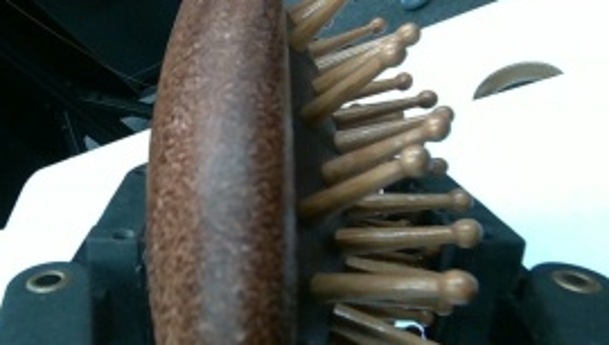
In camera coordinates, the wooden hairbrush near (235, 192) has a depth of 2.2 inches.
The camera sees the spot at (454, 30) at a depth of 13.7 inches.
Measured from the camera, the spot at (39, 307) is 2.4 inches away.
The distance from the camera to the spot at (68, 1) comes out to 54.4 inches.
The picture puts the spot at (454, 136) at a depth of 10.9 inches.
